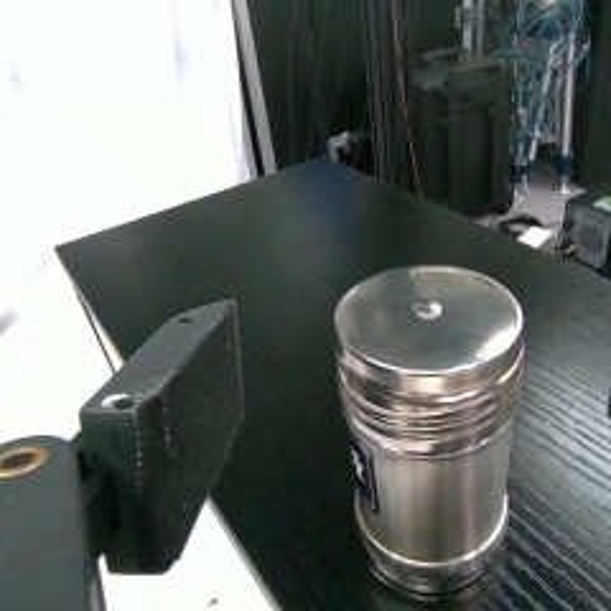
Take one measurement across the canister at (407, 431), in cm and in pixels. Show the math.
Real size: about 3.6 cm
Opposite edges: (350, 431), (512, 431)
Size in pixels = 512 - 350 = 162 px
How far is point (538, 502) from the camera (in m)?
0.173
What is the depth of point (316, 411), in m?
0.206
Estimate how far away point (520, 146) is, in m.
2.286
